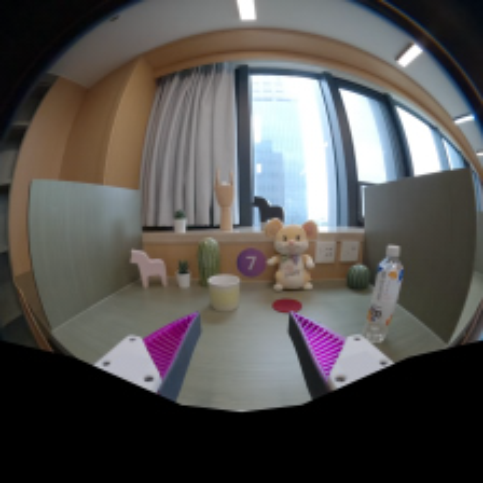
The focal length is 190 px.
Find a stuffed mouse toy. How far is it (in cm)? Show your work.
Pixel: (290, 242)
Edges: (291, 225), (291, 287)
Size in the image = 287 - 225 = 62 px
Actual size ≈ 22.0 cm
Depth = focal length · actual size / size in the image = 190 · 22.0 / 62 = 67.4 cm
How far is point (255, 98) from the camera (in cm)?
122.4
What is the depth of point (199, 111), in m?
0.988
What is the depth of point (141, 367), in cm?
6.6
